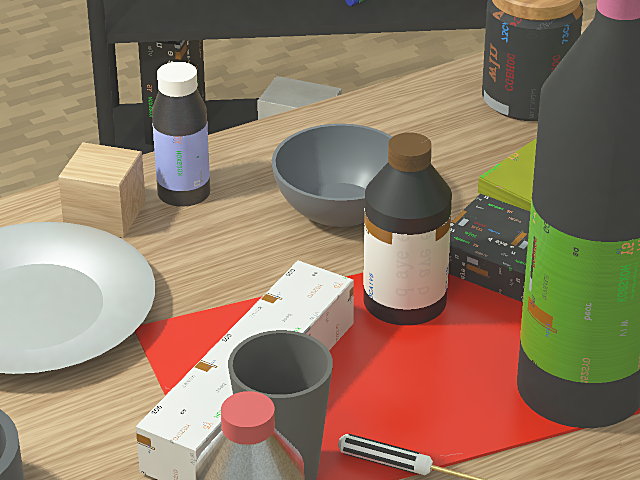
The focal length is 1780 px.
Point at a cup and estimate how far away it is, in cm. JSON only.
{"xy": [284, 374], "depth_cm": 114.7}
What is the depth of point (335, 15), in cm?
238.0
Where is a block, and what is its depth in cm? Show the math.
Pixel: (103, 188)
Edges: (96, 228), (108, 146)
Size in pixels = √((108 − 96)² + (228 − 146)²) = 83 px
Real size ≈ 6.5 cm
Distance from the camera = focal length × real size / size in pixels = 1780 × 6.5 / 83 = 139.4 cm
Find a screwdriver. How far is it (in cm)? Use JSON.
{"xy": [392, 456], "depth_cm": 115.9}
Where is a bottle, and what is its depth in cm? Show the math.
Pixel: (407, 235)
Edges: (403, 325), (410, 133)
Size in pixels = √((410 − 403)² + (325 − 133)²) = 192 px
Real size ≈ 14.3 cm
Distance from the camera = focal length × real size / size in pixels = 1780 × 14.3 / 192 = 132.6 cm
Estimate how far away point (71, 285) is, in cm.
131.8
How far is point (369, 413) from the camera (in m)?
1.209
